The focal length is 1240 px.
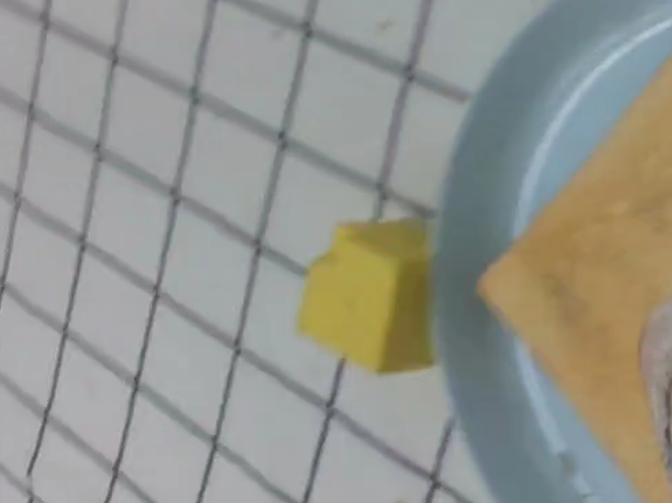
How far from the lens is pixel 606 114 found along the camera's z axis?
32.5 centimetres

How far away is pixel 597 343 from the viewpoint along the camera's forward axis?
31.0cm

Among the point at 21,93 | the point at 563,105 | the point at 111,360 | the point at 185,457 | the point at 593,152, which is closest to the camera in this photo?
the point at 593,152

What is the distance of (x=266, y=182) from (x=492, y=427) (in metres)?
0.131

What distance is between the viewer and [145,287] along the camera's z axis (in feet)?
1.569

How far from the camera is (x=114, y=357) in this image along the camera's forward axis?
0.494 meters

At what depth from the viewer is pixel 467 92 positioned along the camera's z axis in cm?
36.3

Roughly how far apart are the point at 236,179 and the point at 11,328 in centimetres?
15.8

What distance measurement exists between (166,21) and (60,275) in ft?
0.390

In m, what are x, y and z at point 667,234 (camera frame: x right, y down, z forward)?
(0.080, -0.004, 0.294)

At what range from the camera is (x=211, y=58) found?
0.445m

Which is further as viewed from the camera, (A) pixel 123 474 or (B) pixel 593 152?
(A) pixel 123 474

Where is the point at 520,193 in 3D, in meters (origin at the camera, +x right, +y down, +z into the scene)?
(0.051, -0.016, 0.344)

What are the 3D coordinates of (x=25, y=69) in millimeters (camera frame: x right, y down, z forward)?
(-125, -74, 530)

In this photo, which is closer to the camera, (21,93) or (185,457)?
(185,457)

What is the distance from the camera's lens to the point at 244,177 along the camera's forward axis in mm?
435

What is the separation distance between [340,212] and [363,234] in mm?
52

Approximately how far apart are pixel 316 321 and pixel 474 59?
0.089 meters

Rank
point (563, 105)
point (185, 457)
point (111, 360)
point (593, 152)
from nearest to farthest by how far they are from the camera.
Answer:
point (593, 152)
point (563, 105)
point (185, 457)
point (111, 360)

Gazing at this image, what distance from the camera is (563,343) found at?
12.51 inches

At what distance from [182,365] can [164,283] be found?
3.1cm

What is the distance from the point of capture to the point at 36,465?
53.6 cm

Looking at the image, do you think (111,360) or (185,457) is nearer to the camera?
(185,457)
